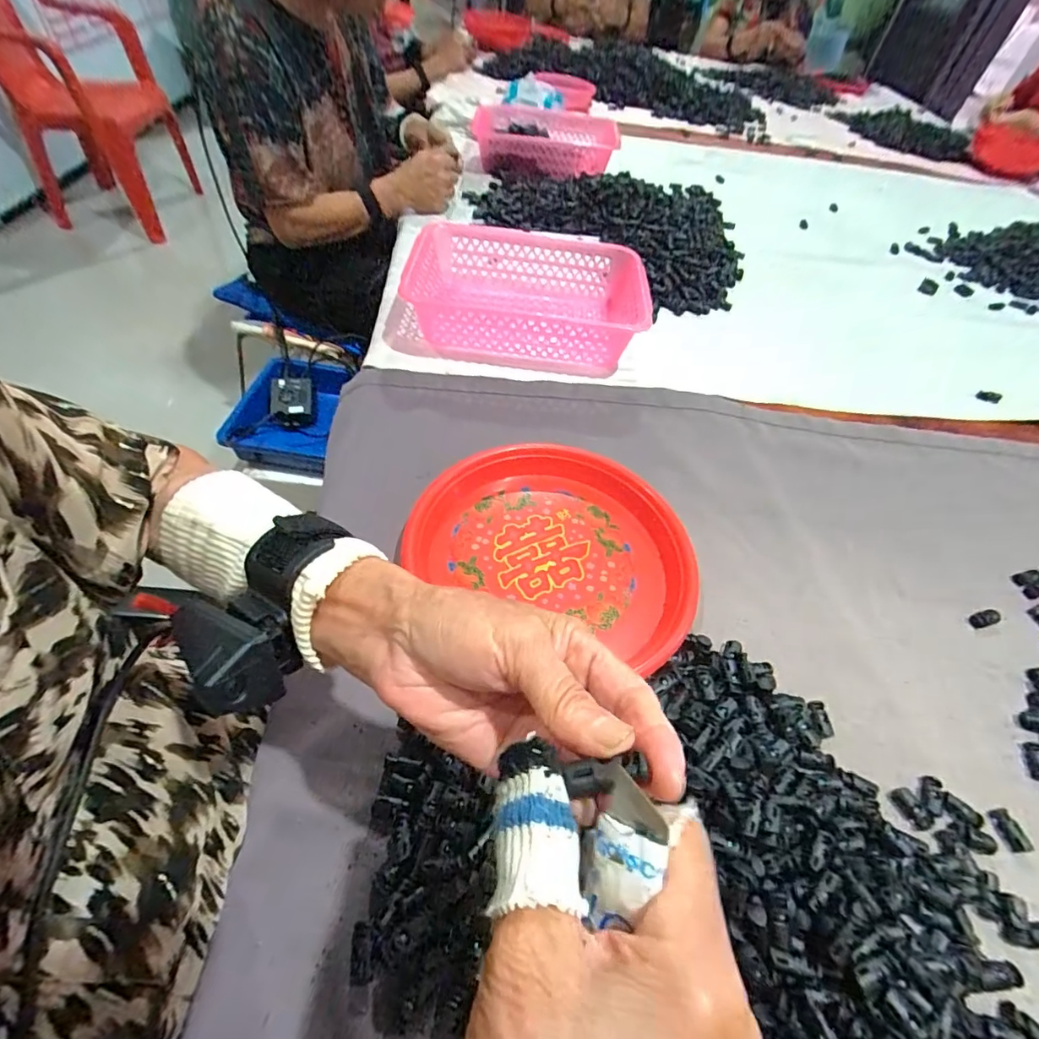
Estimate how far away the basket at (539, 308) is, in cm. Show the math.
Edge pixels: (398, 285), (652, 318)
True size ≈ 35.0 cm
Size in pixels = √((652 − 398)² + (318 − 285)²) = 256 px
Focal length ≈ 490 px
Distance = focal length × true size ÷ size in pixels = 490 × 35.0 ÷ 256 = 67.0 cm
